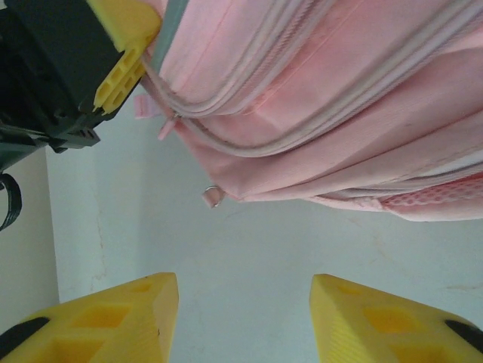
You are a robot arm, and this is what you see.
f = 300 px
* **the bag near (317,91) lateral position vs fingertips:** 2.6 centimetres to the right
* **wrist cam up-down from the gripper axis to the bag near (317,91):** 5.4 centimetres up
* **forward end effector travel left to the bag near (317,91):** 4.0 centimetres
